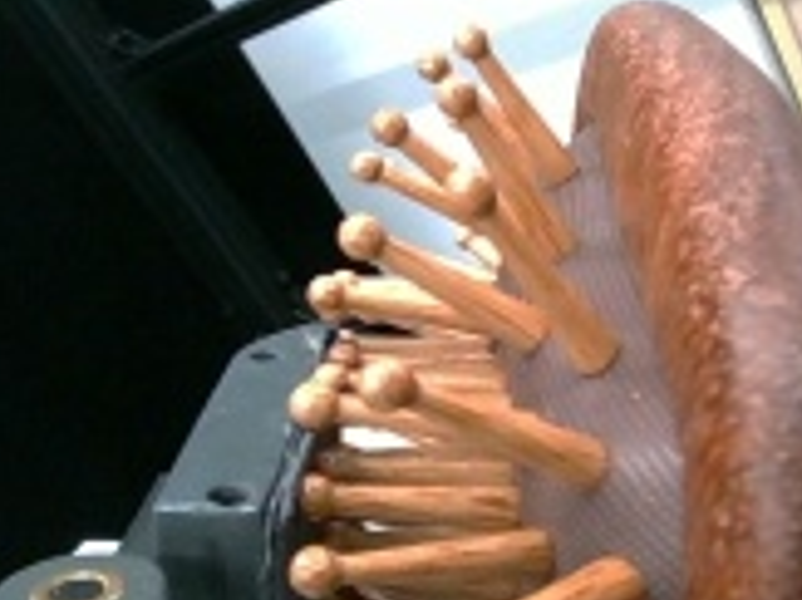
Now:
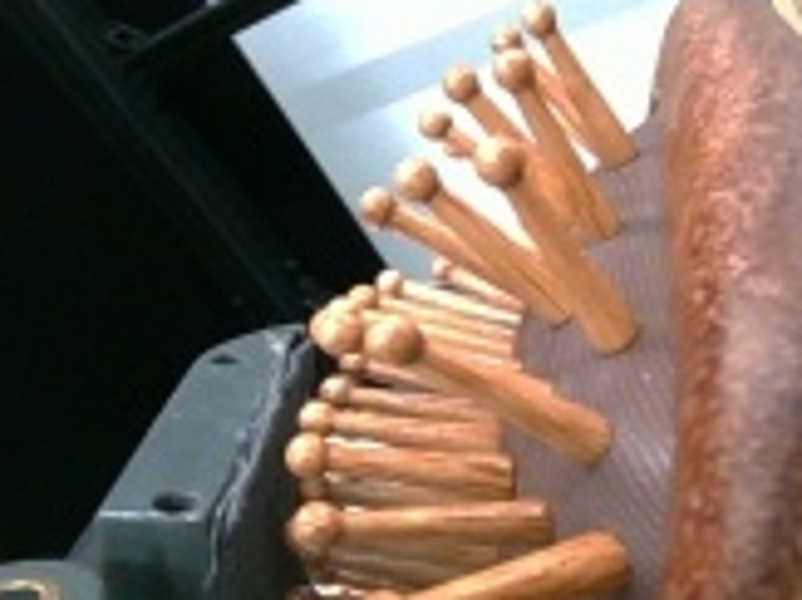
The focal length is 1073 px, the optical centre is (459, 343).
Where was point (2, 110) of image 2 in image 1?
[0, 110]
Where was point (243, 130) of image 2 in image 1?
[241, 139]
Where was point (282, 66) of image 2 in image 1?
[287, 76]
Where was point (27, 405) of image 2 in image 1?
[12, 407]
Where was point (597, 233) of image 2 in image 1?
moved
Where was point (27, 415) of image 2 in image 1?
[12, 417]
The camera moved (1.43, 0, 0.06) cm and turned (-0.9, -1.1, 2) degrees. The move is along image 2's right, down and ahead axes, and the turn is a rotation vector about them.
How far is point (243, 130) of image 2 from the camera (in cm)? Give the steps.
In image 1: (241, 139)
Lens distortion: small
Corrected for the turn = (241, 139) rotated by (0.9, 1.1, -2) degrees = (254, 130)
Parallax in x = 254 - 243 = 11 px
Pixels from centre = 254 - 459 = -205 px
Depth = (focal length * move right - pixels from centre * move ahead) / parallax = (1073 * 1.43 - (-205) * 0.06) / 11 = (1534.39 - (-12.3)) / 11 = 1546.69 / 11 = 140.6 cm
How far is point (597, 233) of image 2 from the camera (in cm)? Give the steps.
In image 1: it moved, so can't triangulate
Depth by eye ≈ 9.3 cm
